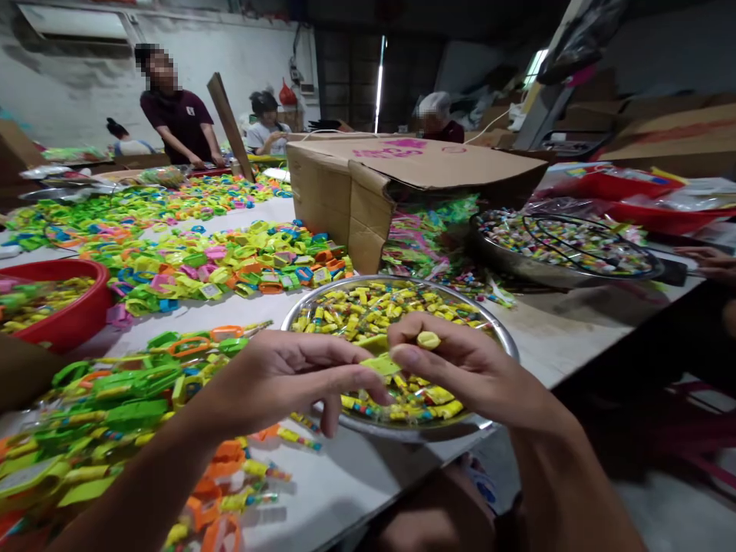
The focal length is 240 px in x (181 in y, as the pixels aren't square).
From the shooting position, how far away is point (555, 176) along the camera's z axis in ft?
3.35

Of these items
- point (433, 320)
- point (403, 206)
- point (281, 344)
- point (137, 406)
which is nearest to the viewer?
point (281, 344)

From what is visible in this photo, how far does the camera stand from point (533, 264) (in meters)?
0.54

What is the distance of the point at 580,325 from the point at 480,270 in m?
0.23

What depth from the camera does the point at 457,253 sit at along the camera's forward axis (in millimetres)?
647

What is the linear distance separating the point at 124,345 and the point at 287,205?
1003mm

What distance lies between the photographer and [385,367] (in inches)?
6.52

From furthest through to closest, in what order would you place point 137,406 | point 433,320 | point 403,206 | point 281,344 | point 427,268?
1. point 403,206
2. point 427,268
3. point 137,406
4. point 433,320
5. point 281,344

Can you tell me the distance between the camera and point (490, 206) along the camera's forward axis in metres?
0.89

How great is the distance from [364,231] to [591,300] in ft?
1.81

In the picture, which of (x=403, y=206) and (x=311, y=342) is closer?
(x=311, y=342)

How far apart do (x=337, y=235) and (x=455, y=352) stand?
0.56 meters

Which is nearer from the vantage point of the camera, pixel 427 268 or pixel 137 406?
pixel 137 406

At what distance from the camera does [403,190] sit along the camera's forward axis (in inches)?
26.75

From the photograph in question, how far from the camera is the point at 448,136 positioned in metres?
1.75

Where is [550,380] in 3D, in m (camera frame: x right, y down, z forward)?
(0.289, 0.223, 0.429)

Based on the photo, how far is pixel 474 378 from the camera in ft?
0.54

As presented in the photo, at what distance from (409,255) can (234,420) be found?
0.53m

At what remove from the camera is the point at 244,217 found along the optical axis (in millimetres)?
1020

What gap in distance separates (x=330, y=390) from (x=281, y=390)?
0.101ft

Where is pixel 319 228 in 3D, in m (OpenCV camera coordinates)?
(-0.153, -0.196, 0.736)

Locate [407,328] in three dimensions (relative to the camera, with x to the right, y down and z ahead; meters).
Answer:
(0.028, 0.051, 0.182)
